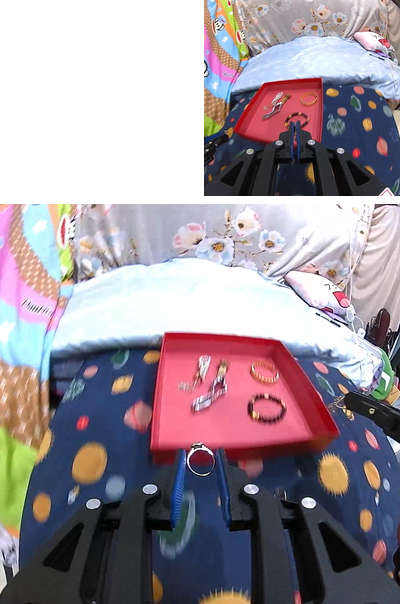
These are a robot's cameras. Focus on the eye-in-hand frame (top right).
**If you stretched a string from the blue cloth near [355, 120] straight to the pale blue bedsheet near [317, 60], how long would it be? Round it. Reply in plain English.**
It comes to 38 cm.

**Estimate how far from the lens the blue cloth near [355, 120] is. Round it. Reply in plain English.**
It's about 23 cm away.

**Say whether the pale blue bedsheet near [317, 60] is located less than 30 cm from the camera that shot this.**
No.

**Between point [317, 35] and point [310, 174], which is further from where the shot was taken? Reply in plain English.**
The farther one is point [317, 35].

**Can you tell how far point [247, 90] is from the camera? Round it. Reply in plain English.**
It's roughly 42 cm from the lens.

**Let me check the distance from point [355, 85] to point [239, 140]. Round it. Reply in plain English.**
Roughly 48 cm in a straight line.

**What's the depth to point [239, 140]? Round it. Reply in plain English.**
Roughly 23 cm from the viewpoint.

